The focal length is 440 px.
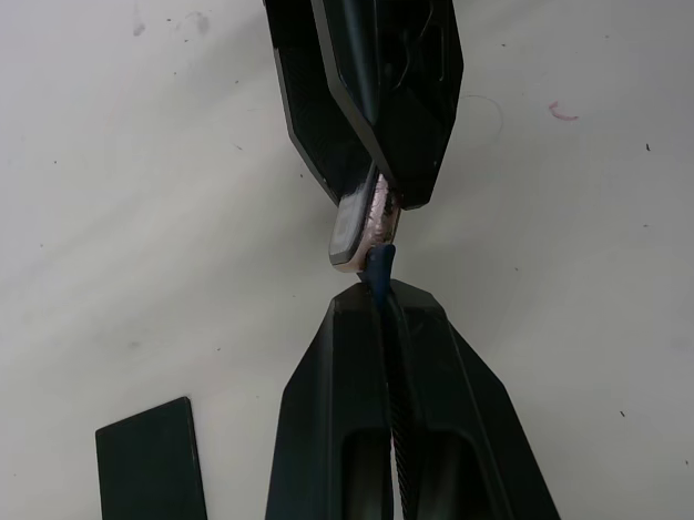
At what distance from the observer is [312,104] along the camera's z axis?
12.0 centimetres

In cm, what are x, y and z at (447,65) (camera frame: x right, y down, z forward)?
(2.0, -3.8, 8.5)

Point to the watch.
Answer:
[360,224]

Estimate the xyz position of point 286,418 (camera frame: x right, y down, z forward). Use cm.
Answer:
(-0.9, 2.3, 6.4)

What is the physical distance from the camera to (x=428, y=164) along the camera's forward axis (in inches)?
3.58

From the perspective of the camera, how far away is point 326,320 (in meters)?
0.08

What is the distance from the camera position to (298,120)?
0.12 metres

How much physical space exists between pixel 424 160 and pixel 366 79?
0.02 metres

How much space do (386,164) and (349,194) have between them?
24mm

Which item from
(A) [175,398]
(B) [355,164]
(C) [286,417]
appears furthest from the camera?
(A) [175,398]

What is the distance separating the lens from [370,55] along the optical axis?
3.08 inches

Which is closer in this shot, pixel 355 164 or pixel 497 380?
pixel 497 380

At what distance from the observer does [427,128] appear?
8.6cm

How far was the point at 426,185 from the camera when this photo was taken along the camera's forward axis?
9.5 centimetres

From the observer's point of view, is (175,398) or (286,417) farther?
(175,398)

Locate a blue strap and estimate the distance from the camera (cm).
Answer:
[376, 265], 9.7 cm

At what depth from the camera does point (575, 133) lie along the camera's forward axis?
175 millimetres

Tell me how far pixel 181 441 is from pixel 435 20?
0.19m
